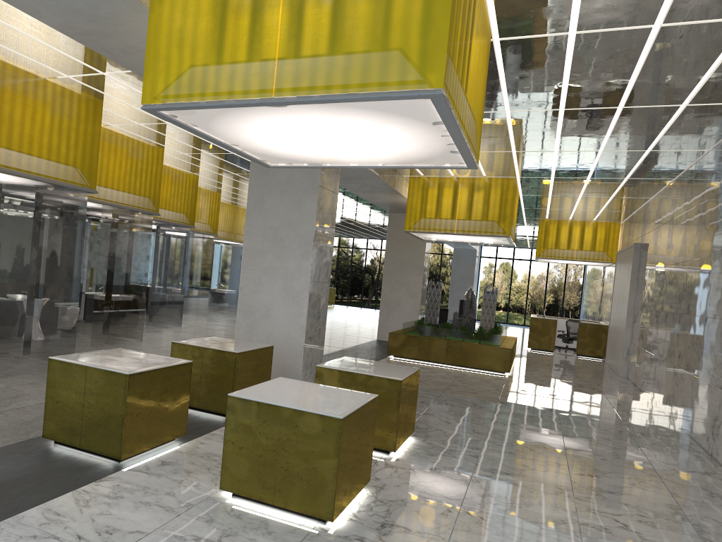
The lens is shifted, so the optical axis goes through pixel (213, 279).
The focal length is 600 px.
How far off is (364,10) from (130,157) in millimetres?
12167

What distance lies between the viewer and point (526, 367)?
20.7 metres

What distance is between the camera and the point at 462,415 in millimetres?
11995

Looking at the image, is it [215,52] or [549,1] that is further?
[549,1]

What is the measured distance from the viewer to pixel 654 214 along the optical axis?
18.4 m

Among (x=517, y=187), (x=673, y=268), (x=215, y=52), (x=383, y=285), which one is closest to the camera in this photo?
(x=215, y=52)

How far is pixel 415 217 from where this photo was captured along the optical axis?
19112 mm

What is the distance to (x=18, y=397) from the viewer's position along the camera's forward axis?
10.1m

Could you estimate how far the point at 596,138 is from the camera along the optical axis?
1262cm

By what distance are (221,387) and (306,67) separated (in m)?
5.82

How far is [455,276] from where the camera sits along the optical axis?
1771 inches

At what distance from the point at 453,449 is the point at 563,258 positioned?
2108 centimetres

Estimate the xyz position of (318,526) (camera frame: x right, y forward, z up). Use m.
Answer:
(1.04, 6.10, -2.49)

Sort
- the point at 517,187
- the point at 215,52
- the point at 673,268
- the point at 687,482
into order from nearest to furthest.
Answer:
1. the point at 215,52
2. the point at 687,482
3. the point at 673,268
4. the point at 517,187

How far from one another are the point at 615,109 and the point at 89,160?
397 inches

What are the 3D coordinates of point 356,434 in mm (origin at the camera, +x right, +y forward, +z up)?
(1526, 6510, -1667)

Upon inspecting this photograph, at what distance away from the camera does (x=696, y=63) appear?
826 cm

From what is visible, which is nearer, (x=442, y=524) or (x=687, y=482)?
(x=442, y=524)

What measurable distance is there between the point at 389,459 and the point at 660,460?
5.04 meters

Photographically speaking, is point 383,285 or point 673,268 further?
point 383,285

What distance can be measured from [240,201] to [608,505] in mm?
24890

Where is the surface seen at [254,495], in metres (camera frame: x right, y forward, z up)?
(0.42, 6.38, -2.28)

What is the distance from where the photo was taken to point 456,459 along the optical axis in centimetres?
888
